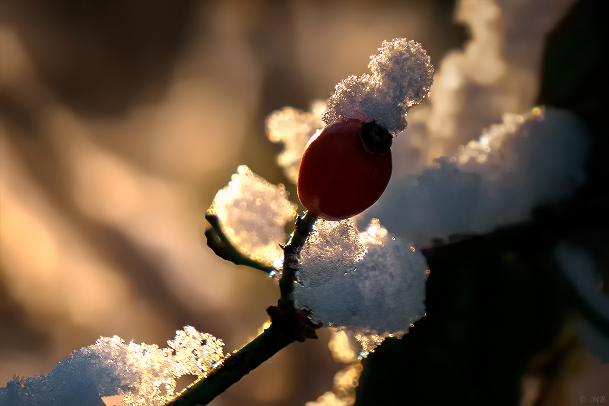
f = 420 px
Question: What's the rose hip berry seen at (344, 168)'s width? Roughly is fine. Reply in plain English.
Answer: The rose hip berry seen at (344, 168) is approximately 13 millimetres in width.

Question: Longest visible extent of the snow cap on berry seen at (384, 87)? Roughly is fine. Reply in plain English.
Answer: From one end to the other, the snow cap on berry seen at (384, 87) is roughly 17 millimetres.

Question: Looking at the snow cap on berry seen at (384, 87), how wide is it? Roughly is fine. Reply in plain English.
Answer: The width of the snow cap on berry seen at (384, 87) is 11 millimetres.

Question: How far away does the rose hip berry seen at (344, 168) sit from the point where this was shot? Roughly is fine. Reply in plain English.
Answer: The rose hip berry seen at (344, 168) is at a depth of 62 millimetres.

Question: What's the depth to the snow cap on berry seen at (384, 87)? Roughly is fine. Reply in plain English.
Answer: The z-distance from the camera to the snow cap on berry seen at (384, 87) is 60 millimetres.

